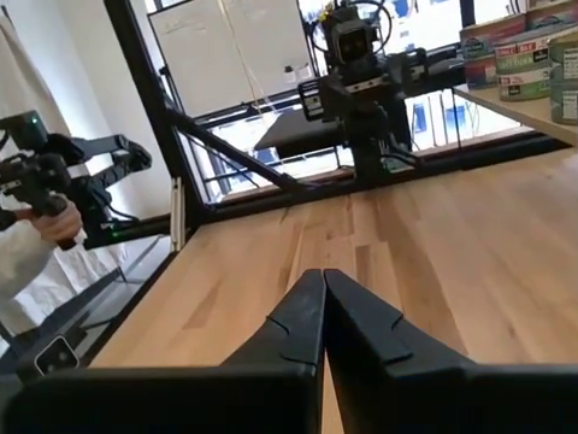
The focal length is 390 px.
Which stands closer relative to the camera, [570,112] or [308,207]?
[570,112]

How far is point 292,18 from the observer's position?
9.880 feet

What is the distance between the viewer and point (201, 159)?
799 millimetres

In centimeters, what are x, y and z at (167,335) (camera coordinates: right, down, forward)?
(-14.4, 14.1, 46.3)

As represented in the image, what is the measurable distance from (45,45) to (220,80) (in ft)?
4.132

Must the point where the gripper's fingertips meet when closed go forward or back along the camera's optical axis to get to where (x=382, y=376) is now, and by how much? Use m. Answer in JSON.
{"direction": "back", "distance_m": 0.050}

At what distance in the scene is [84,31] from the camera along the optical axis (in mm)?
2953

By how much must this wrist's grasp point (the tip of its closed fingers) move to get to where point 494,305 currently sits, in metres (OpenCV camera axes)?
(0.179, 0.063, 0.250)

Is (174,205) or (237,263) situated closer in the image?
(237,263)

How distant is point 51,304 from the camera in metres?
2.195

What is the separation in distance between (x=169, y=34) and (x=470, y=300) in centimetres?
345.4

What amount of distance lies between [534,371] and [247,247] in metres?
0.615

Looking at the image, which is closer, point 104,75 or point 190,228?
point 190,228

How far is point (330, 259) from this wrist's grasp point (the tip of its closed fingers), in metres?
0.420

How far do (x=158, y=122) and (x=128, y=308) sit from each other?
0.357 meters

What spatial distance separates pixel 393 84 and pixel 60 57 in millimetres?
3070

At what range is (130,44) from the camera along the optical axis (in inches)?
27.15

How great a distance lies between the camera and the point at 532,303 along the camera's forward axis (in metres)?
0.347

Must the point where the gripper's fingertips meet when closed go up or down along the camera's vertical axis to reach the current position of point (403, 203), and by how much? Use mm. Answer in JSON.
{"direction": "up", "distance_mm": 41}

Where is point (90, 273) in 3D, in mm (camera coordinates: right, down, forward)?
(-1275, 360, 2510)

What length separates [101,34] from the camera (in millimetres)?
2942

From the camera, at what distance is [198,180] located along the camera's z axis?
79.4cm

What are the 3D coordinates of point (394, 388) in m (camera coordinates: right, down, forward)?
(0.015, 0.024, 0.054)

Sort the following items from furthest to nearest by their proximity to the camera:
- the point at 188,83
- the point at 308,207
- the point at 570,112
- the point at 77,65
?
the point at 188,83 → the point at 77,65 → the point at 308,207 → the point at 570,112

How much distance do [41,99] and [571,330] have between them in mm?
2998

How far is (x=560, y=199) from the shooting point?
49.9 centimetres

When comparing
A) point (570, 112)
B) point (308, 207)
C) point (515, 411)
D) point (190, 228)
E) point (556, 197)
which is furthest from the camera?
point (190, 228)
